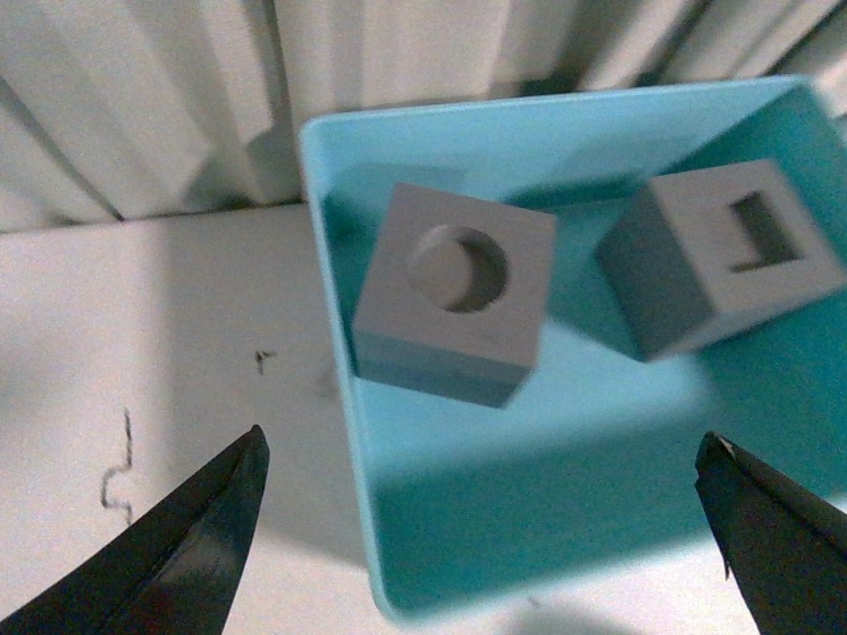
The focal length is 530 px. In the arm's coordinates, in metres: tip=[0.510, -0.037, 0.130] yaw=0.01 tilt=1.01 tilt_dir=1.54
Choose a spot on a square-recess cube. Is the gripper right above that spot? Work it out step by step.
Square-recess cube: pixel (723, 258)
Spot straight below the gripper: (404, 543)
Error right in the picture ≈ 0.163 m
Error up in the picture ≈ 0.137 m
Picture right, in the arm's axes = (cos(yaw), sin(yaw)) = (cos(0.01), sin(0.01)) = (1.000, 0.010)
Picture up, in the arm's axes = (-sin(yaw), cos(yaw)) = (-0.010, 1.000)
Move = error right × picture right + error up × picture up = 0.163 × (1.000, 0.010) + 0.137 × (-0.010, 1.000) = (0.162, 0.139) m
New position = tip + move = (0.510, -0.037) + (0.162, 0.139) = (0.672, 0.102) m
Distance to move = √(0.162² + 0.139²) = 0.213 m
Lined up (within 0.02 m)? 0.213 ≥ 0.02, so no
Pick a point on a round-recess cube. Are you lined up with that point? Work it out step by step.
Round-recess cube: pixel (458, 291)
Spot straight below the gripper: (404, 543)
Error right in the picture ≈ 0.019 m
Error up in the picture ≈ 0.109 m
Picture right, in the arm's axes = (cos(yaw), sin(yaw)) = (cos(0.01), sin(0.01)) = (1.000, 0.010)
Picture up, in the arm's axes = (-sin(yaw), cos(yaw)) = (-0.010, 1.000)
Move = error right × picture right + error up × picture up = 0.019 × (1.000, 0.010) + 0.109 × (-0.010, 1.000) = (0.018, 0.109) m
New position = tip + move = (0.510, -0.037) + (0.018, 0.109) = (0.528, 0.072) m
Distance to move = √(0.018² + 0.109²) = 0.110 m
Lined up (within 0.02 m)? 0.110 ≥ 0.02, so no
